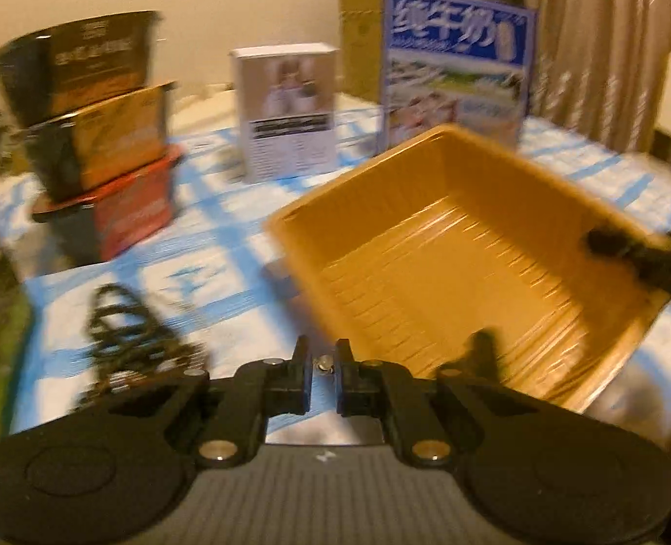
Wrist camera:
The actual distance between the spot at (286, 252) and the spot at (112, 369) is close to 0.155 m.
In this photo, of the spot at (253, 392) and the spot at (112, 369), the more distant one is the spot at (112, 369).
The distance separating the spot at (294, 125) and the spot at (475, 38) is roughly 0.295 m.
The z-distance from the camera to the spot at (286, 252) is 0.271 m.
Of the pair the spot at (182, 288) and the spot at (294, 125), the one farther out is the spot at (294, 125).
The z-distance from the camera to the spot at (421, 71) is 0.463 m.
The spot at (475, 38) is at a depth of 0.411 m.
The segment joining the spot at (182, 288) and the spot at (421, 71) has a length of 0.435 m.
